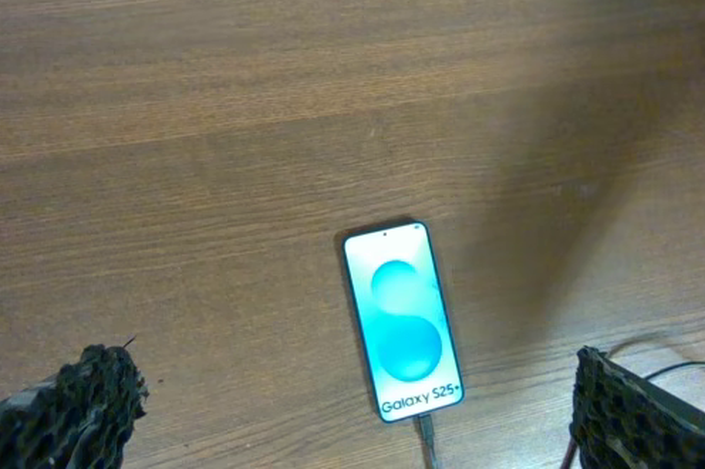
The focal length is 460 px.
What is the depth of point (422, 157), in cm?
41.5
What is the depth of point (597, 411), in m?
0.091
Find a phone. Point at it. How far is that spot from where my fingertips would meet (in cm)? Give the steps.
Where the fingertips would meet: at (360, 377), depth ~ 9.5 cm
Phone: at (394, 276), depth ~ 39.0 cm
Ahead = object depth - fingertip depth = 39.0 - 9.5 = 29.5 cm
Right of the fingertips ~ 2.6 cm
Down from the fingertips ~ 1.9 cm
Total distance = sqrt(ahead**2 + right**2 + down**2) = sqrt(29.5**2 + 2.6**2 + 1.9**2) = 29.7 cm
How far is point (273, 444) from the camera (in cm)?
36.8
